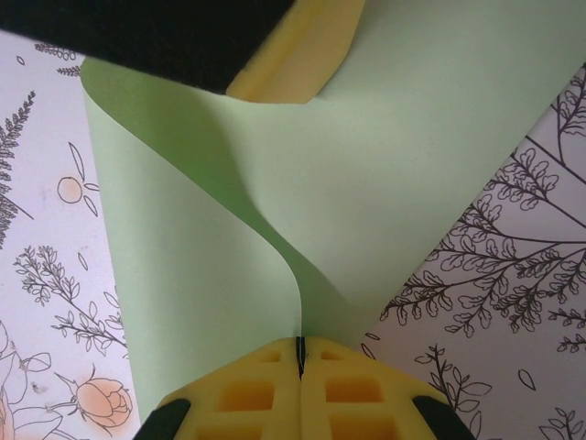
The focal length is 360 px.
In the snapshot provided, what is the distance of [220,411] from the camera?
6.2cm

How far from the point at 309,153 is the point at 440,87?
34 mm

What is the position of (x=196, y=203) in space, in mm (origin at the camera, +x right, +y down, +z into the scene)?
(-27, -4, 96)

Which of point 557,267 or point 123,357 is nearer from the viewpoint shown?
point 557,267

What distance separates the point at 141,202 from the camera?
98mm

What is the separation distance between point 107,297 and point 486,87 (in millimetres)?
115

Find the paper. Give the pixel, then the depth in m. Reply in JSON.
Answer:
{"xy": [394, 156], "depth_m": 0.085}

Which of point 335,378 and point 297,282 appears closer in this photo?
point 335,378

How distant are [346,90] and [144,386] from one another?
0.10m

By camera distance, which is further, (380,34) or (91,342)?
(91,342)

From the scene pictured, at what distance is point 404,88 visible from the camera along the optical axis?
83 mm

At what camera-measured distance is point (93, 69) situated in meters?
0.10

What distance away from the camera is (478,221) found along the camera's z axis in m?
0.08

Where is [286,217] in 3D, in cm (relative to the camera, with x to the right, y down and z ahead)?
(-0.2, -0.1, 9.1)

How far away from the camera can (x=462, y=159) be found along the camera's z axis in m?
0.08

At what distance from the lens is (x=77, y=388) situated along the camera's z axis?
4.35 inches

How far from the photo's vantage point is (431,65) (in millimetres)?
82

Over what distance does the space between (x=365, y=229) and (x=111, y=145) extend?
0.242ft
